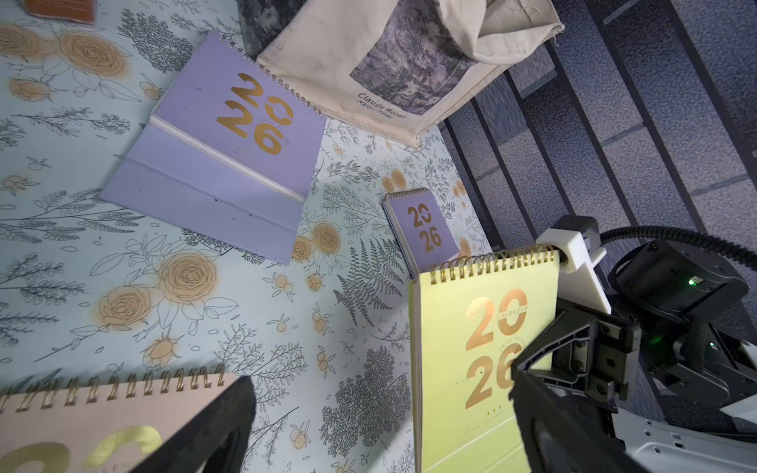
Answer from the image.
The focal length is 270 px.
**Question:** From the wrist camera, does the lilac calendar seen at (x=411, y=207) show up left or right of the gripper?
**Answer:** right

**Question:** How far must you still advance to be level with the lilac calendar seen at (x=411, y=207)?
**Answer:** 0.38 m

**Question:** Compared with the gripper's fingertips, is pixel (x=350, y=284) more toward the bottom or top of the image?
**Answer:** top

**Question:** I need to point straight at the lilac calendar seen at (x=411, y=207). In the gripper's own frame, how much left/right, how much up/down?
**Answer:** right by 0.05 m / down by 0.08 m

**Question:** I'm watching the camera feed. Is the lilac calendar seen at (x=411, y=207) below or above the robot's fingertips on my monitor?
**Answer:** above

